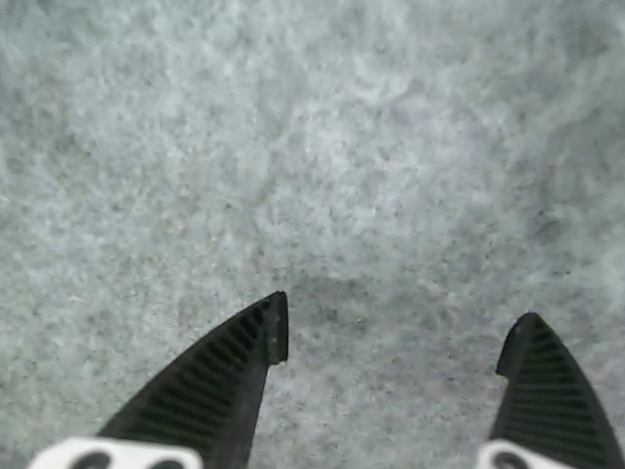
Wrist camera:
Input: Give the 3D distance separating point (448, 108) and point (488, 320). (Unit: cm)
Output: 6.2 cm.
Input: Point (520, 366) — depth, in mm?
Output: 94 mm.
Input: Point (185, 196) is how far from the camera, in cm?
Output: 11.4 cm.
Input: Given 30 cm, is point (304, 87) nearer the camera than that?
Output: Yep.
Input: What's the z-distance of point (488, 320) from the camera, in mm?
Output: 129 mm.
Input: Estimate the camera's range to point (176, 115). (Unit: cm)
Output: 10.8 cm.
